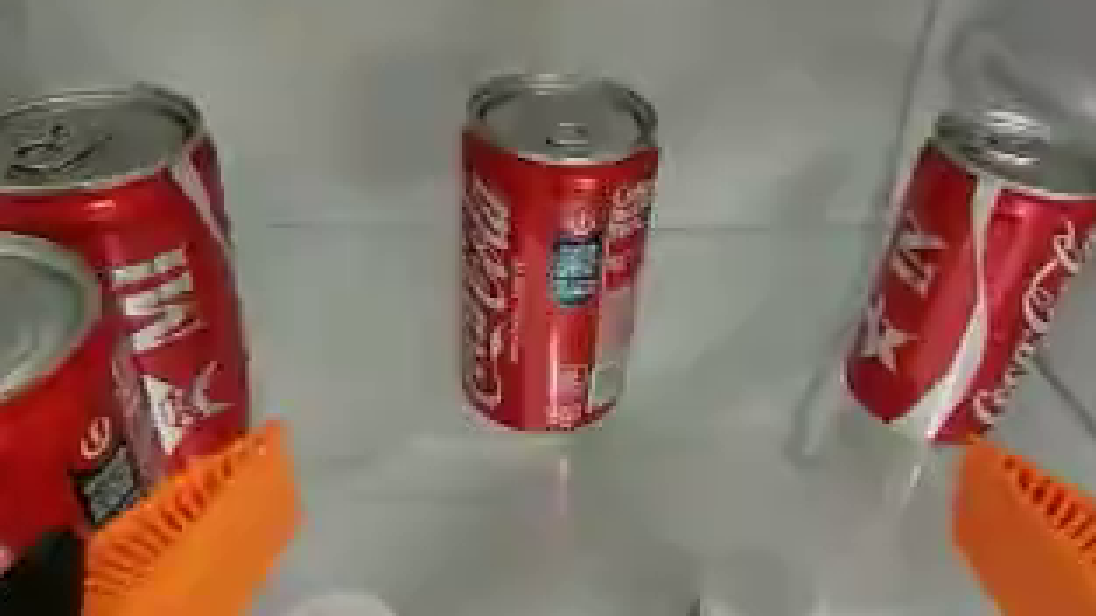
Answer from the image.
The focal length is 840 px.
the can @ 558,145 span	11.0 cm
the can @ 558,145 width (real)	5.1 cm
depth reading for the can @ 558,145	22.2 cm
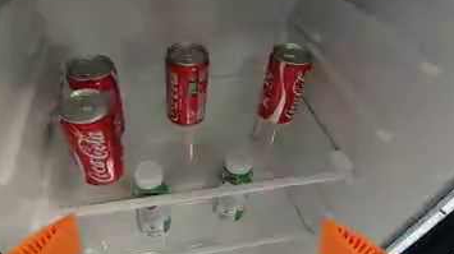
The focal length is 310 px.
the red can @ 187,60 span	10.5 cm
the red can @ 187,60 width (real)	5.2 cm
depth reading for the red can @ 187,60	37.8 cm
